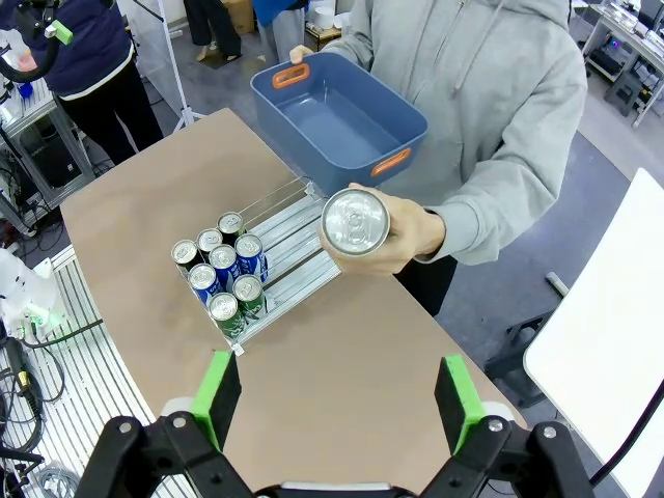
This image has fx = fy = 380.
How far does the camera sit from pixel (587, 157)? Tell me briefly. Looks like 97 inches.
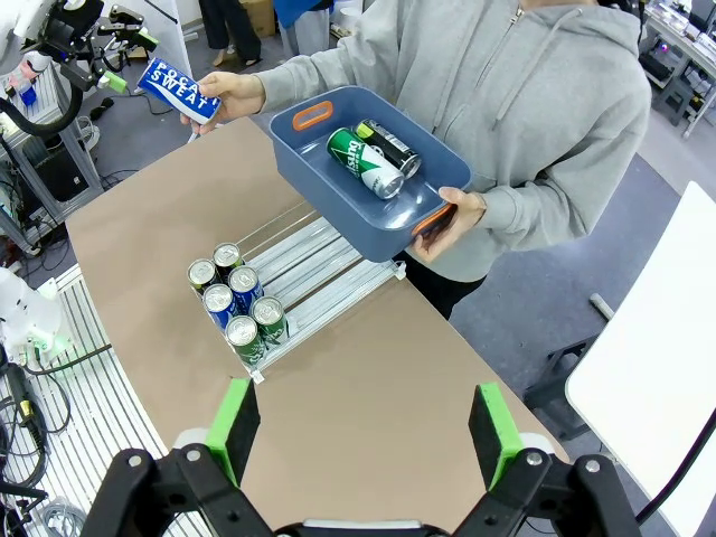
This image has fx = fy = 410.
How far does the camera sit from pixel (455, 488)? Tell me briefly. Looks like 26 inches.
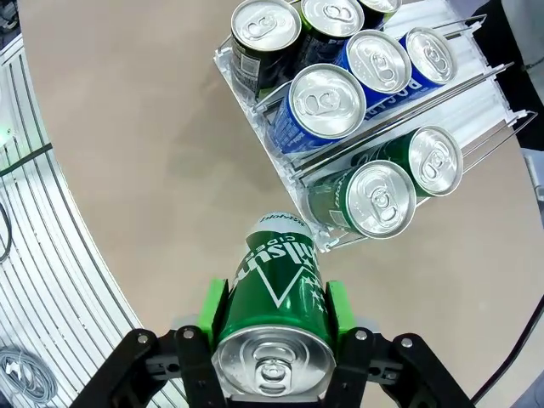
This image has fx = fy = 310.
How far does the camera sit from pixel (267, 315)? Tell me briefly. Looks like 4 inches.
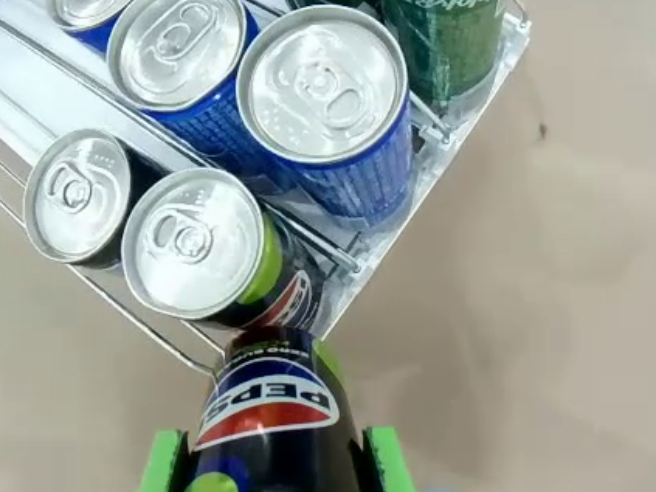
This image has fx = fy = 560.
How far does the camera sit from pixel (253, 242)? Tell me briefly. Looks like 7 inches.
